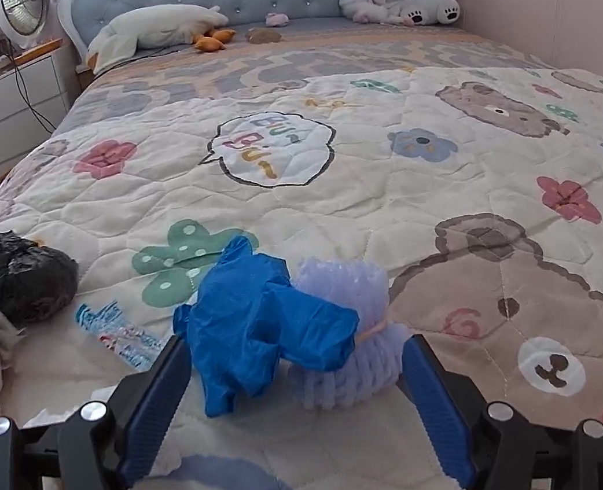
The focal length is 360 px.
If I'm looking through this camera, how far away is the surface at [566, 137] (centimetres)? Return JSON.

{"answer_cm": 42.3}

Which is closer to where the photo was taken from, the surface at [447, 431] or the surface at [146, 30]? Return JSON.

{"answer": "surface at [447, 431]"}

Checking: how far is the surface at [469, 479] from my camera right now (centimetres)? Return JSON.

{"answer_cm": 6.1}

